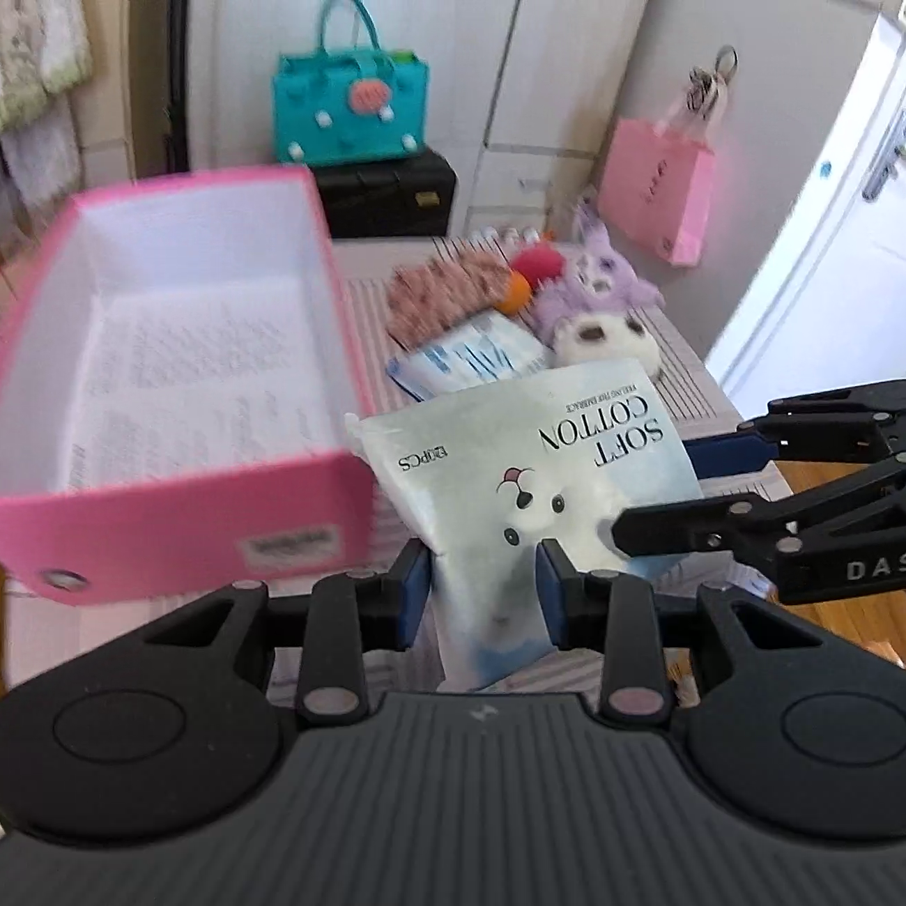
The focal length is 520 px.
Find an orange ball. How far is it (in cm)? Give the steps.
Location: (518, 297)
Opposite edges: (506, 316), (524, 277)
Size in the image = sqrt((524 - 506)**2 + (316 - 277)**2) = 43 px
True size ~ 3.9 cm
Distance = focal length * true size / size in the image = 520 * 3.9 / 43 = 47.2 cm
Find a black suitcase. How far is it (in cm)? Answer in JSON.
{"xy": [405, 196], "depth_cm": 97.3}
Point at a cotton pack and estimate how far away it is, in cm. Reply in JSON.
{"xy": [490, 470], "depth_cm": 16.8}
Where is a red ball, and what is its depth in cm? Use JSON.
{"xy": [541, 262], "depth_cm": 48.0}
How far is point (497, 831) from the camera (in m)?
0.039
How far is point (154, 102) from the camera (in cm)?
91.3
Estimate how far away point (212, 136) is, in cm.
88.4
